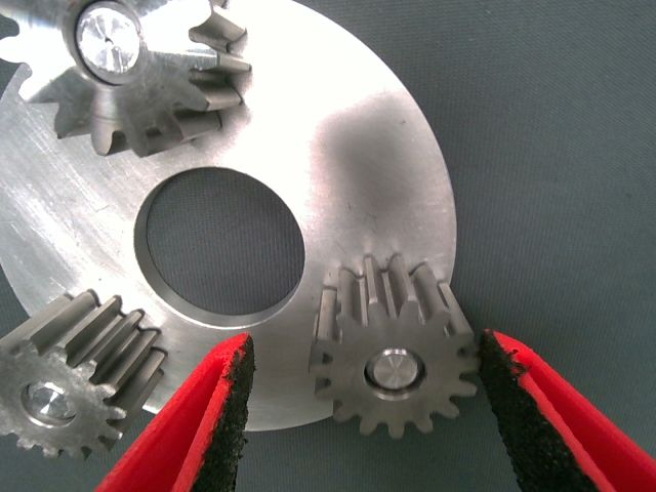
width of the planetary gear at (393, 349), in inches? 1.5
